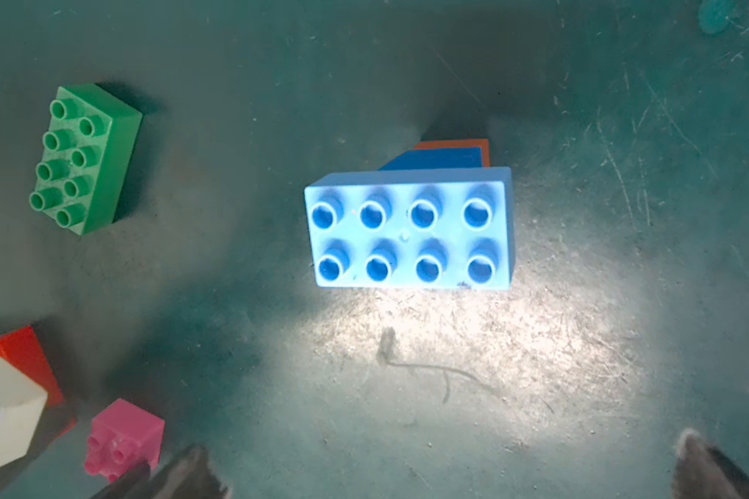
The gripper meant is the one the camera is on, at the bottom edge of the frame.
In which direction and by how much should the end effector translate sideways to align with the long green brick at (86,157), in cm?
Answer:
From here, 17.3 centimetres to the left.
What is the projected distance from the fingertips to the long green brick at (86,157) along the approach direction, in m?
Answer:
Approximately 0.173 metres.
